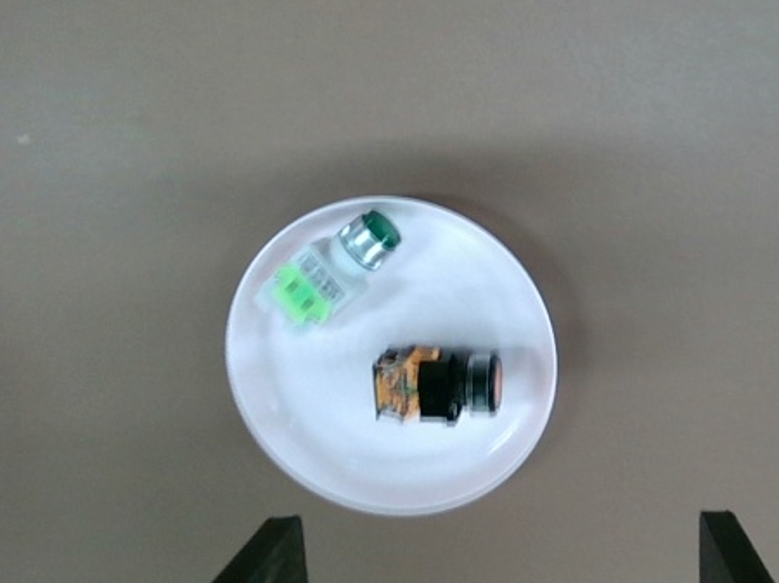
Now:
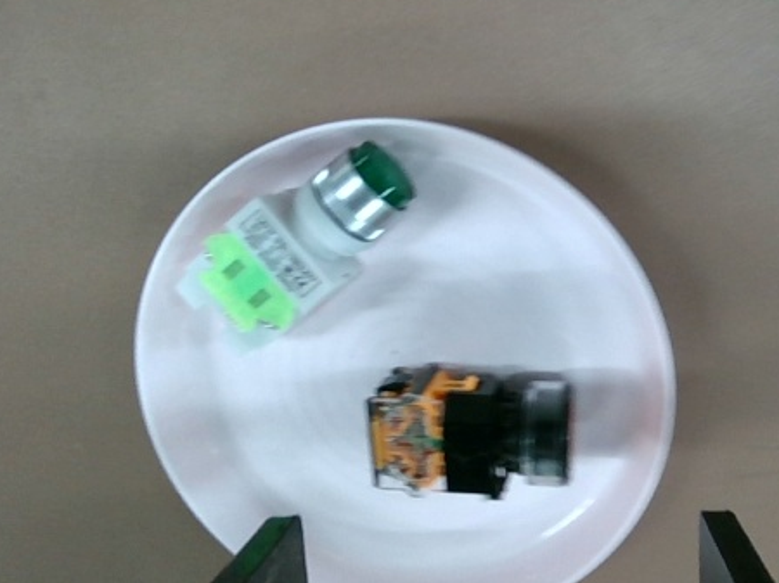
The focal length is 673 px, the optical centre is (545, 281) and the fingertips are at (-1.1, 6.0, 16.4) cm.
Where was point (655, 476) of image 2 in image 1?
[549, 410]
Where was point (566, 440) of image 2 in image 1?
[492, 388]
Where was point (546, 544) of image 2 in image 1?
[484, 457]
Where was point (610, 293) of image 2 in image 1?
[521, 300]
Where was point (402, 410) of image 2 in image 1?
[393, 372]
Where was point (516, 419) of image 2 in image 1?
[462, 376]
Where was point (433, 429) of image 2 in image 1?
[412, 383]
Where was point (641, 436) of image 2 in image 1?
[541, 386]
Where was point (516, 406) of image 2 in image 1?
[462, 369]
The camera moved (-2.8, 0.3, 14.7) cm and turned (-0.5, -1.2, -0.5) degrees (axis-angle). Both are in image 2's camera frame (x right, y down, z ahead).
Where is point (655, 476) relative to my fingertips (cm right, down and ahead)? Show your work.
In image 1: (549, 410)
Lens distortion: small
Without the rotation = (549, 410) rotated by (0.5, 1.2, 0.5) degrees = (562, 404)
Disparity in x = 562 - 655 = -93 px
Pixels from centre = 562 - 545 = 17 px
Depth = (focal length * move right - pixels from centre * move ahead) / disparity = (673 * (-2.8) - 17 * 14.7) / (-93) = (-1884.4 - 249.9) / (-93) = -2134.3 / (-93) = 22.9 cm
Right of the camera = (x - centre x) * depth / focal length = (655 - 545) * 22.9 / 673 = 3.7 cm
Down from the camera = (y - centre y) * depth / focal length = (476 - 281) * 22.9 / 673 = 6.6 cm
From the fingertips = (right, down, depth) - fingertips = (3.7, 6.6, 22.9) - (-1.1, 6.0, 16.4) = (4.8, 0.6, 6.5) cm
If I closed now, would that point be between the fingertips? no
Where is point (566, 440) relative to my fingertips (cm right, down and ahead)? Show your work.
In image 1: (492, 388)
Lens distortion: small
Without the rotation = (492, 388) rotated by (0.5, 1.2, 0.5) degrees = (505, 381)
Disparity in x = 505 - 566 = -61 px
Pixels from centre = 505 - 545 = -40 px
Depth = (focal length * move right - pixels from centre * move ahead) / disparity = (673 * (-2.8) - (-40) * 14.7) / (-61) = (-1884.4 - (-588)) / (-61) = -1296.4 / (-61) = 21.3 cm
Right of the camera = (x - centre x) * depth / focal length = (566 - 545) * 21.3 / 673 = 0.7 cm
Down from the camera = (y - centre y) * depth / focal length = (440 - 281) * 21.3 / 673 = 5.0 cm
From the fingertips = (right, down, depth) - fingertips = (0.7, 5.0, 21.3) - (-1.1, 6.0, 16.4) = (1.8, -1.0, 4.9) cm
If I closed now, would that point be between the fingertips? no
